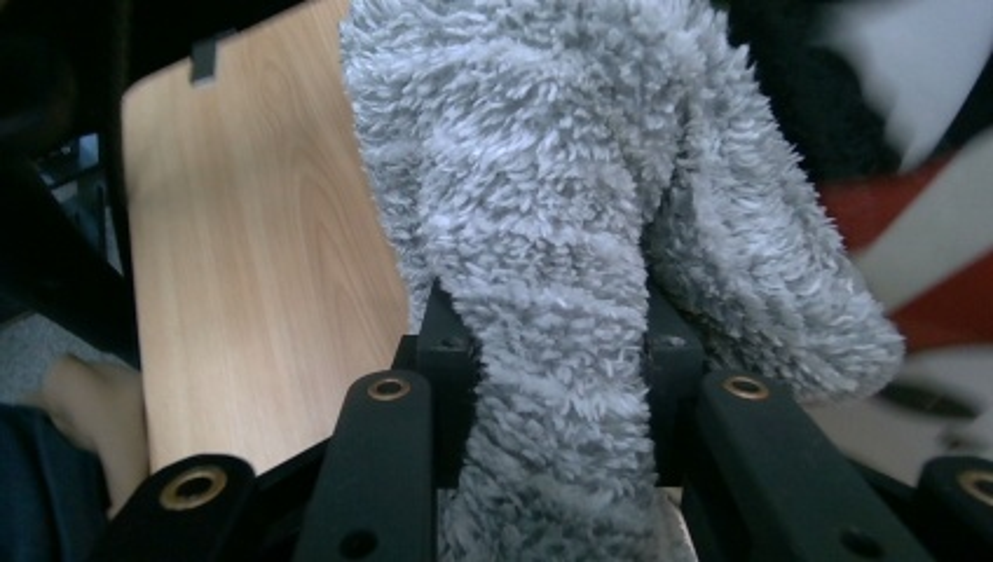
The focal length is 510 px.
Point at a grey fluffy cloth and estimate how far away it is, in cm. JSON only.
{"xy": [581, 160], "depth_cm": 7.5}
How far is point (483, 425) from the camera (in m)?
0.078
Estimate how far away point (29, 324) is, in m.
1.169
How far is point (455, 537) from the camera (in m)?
0.079
